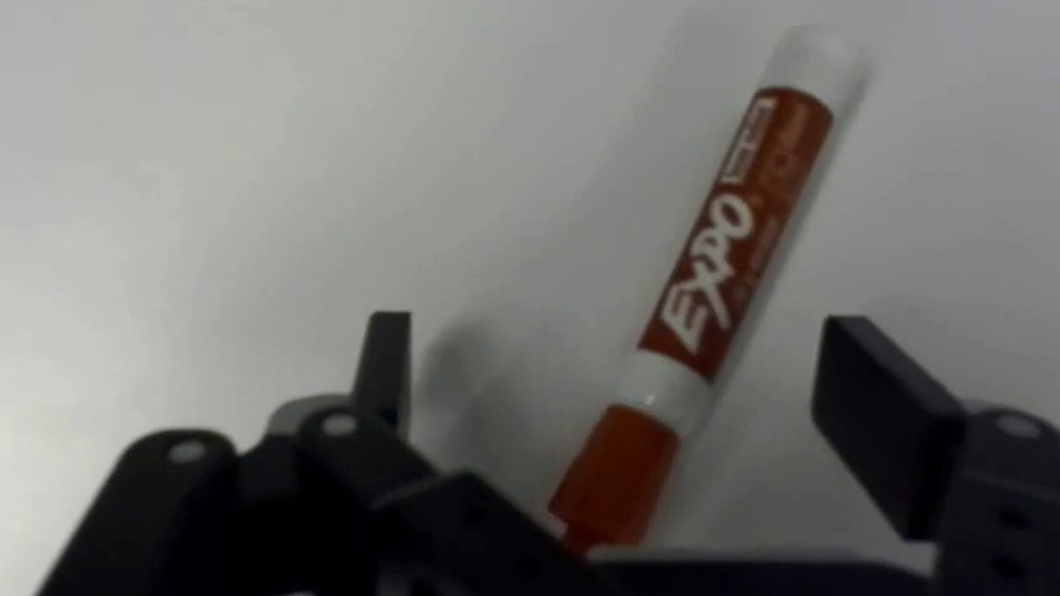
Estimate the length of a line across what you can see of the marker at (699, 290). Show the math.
True size ~ 1.7 cm
Opposite edges: (670, 276), (745, 313)
Size in the image = sqrt((745 - 670)**2 + (313 - 276)**2) = 84 px
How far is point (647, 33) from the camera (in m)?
0.208
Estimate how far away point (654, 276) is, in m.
0.192
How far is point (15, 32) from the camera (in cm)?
19.5
